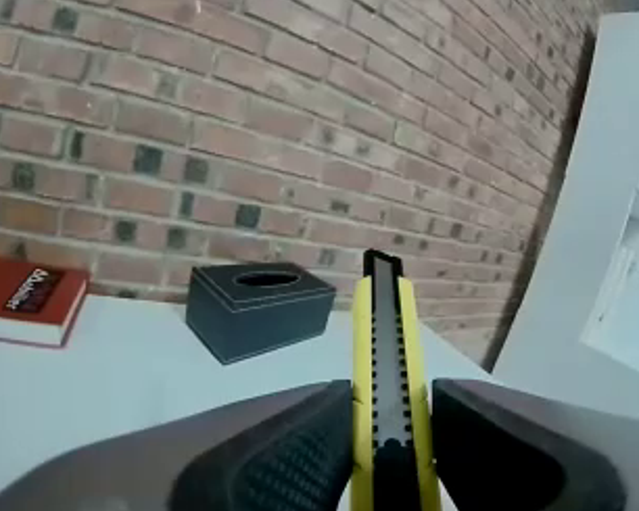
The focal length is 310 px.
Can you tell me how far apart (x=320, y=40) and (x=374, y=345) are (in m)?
0.553

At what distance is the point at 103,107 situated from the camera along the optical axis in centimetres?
40.7

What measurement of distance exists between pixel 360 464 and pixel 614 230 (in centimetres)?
104.6

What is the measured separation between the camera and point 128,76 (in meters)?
0.404

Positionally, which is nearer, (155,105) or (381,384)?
(381,384)

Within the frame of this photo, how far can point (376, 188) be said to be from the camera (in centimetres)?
64.3

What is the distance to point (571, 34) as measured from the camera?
715mm

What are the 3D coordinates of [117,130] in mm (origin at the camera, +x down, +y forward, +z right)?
(-179, 428, -308)

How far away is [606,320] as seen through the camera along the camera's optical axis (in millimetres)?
770

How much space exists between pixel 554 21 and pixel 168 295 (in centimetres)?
129.2

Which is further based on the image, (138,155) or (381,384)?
(138,155)

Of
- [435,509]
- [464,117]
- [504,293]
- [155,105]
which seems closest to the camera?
[435,509]

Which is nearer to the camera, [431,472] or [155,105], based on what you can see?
[431,472]

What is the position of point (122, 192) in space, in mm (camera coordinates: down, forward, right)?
(-92, 464, -310)

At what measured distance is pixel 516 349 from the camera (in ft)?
3.144

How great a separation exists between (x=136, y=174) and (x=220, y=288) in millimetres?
228

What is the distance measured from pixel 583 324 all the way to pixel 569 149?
0.661 meters

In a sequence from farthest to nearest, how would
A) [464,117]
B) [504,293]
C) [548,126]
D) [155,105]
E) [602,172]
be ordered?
1. [504,293]
2. [548,126]
3. [602,172]
4. [464,117]
5. [155,105]

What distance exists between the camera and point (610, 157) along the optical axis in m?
0.692

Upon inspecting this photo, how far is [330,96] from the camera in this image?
0.533 meters

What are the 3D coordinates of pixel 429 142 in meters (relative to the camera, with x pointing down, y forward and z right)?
(-0.257, 0.653, 0.243)

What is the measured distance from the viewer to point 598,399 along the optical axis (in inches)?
26.55

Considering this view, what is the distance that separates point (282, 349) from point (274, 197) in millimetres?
262
